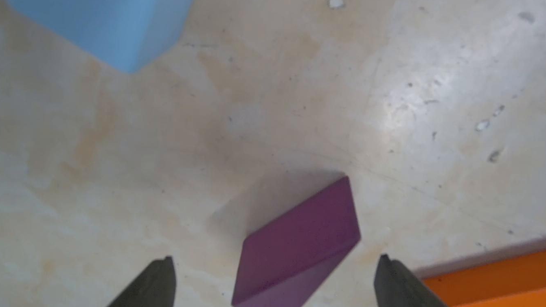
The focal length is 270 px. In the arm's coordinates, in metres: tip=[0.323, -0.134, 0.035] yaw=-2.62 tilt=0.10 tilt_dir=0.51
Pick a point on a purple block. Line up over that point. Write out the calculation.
Purple block: at (292, 254)
Where the gripper would land: (270, 244)
Offset right in the image ≈ 0.008 m
Offset up in the image ≈ 0.001 m
Image right, in the arm's axes = (cos(yaw), sin(yaw)) = (cos(-2.62), sin(-2.62)) = (-0.867, -0.498)
Image up, in the arm's axes = (-sin(yaw), cos(yaw)) = (0.498, -0.867)
Move = offset right × image right + offset up × image up = 0.008 × (-0.867, -0.498) + 0.001 × (0.498, -0.867) = (-0.006, -0.005) m
New position = tip + move = (0.323, -0.134) + (-0.006, -0.005) = (0.317, -0.139) m
Distance to move = √((-0.006)² + (-0.005)²) = 0.008 m
Lined up before the move (within 0.02 m)? 0.008 < 0.02, so yes
